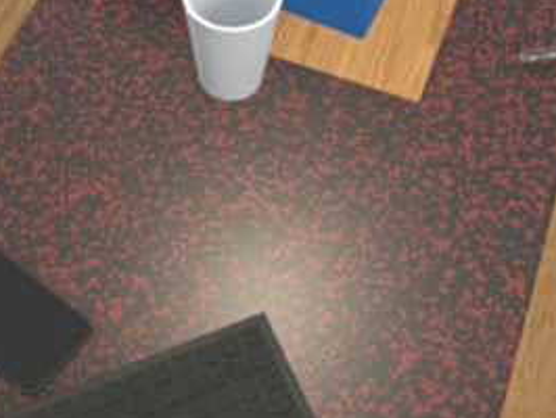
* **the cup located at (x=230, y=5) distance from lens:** 0.967 metres
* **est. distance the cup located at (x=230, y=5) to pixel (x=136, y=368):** 0.334 metres
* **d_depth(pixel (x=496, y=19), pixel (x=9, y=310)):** 0.186 metres
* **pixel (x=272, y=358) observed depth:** 0.848 metres
